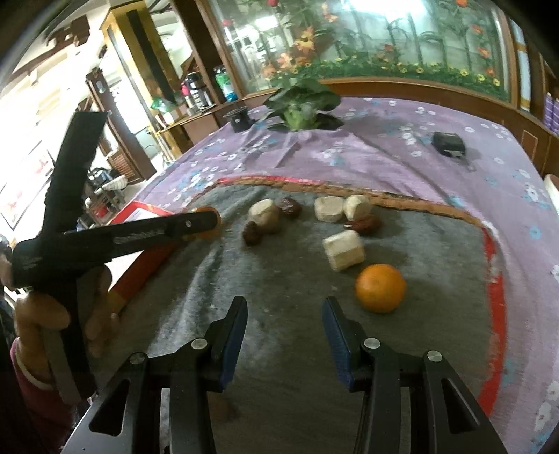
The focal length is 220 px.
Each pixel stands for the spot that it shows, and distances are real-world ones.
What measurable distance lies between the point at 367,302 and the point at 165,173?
0.56 m

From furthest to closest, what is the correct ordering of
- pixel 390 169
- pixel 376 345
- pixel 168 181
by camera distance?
1. pixel 168 181
2. pixel 390 169
3. pixel 376 345

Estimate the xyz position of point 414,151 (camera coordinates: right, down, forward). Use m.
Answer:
(0.200, -0.147, 0.256)

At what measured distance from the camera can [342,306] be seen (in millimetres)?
152

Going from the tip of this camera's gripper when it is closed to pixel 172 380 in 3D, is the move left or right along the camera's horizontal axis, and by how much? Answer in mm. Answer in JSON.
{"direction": "left", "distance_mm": 36}

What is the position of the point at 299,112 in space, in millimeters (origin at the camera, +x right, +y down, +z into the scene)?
(32, -253, 344)

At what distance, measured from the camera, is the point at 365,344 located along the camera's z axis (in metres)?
0.07

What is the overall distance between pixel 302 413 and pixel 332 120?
1.512 feet

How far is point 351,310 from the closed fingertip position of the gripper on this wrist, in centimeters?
5.4

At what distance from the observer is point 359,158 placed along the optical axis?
0.25 meters

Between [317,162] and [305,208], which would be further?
[317,162]

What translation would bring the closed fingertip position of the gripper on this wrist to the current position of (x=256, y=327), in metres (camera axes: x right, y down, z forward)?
(-0.021, 0.025, 0.030)

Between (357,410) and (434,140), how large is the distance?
36.3cm

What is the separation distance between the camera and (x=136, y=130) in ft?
9.85

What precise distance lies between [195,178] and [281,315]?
35.0cm

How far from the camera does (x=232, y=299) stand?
0.18 m

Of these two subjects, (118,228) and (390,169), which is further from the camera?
(390,169)

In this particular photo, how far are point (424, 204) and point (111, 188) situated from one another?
3.46 m

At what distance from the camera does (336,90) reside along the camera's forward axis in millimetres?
963

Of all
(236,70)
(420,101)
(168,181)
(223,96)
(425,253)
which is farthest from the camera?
(223,96)

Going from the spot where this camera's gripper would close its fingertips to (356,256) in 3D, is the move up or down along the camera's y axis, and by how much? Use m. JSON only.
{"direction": "up", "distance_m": 0.030}

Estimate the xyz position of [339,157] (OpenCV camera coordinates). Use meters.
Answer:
(0.079, -0.126, 0.273)

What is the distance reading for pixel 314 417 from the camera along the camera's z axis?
0.344 ft

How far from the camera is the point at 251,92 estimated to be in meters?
1.24

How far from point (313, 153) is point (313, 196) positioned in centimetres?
11.6

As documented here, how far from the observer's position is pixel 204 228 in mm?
181

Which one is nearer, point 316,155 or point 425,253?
point 425,253
